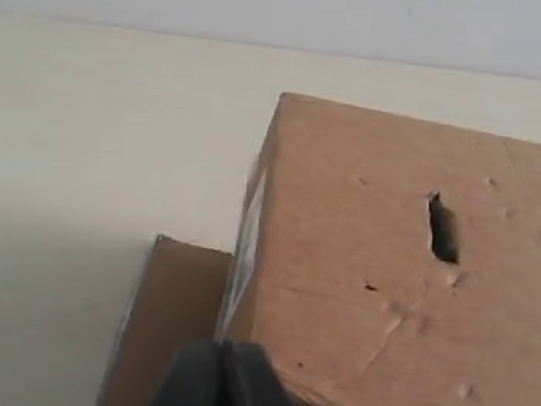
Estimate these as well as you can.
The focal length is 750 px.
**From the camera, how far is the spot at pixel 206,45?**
Depth: 65.8 cm.

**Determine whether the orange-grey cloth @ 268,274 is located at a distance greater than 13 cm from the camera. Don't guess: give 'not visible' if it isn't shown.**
not visible

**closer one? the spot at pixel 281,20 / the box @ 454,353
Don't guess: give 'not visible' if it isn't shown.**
Pretty sure it's the box @ 454,353.

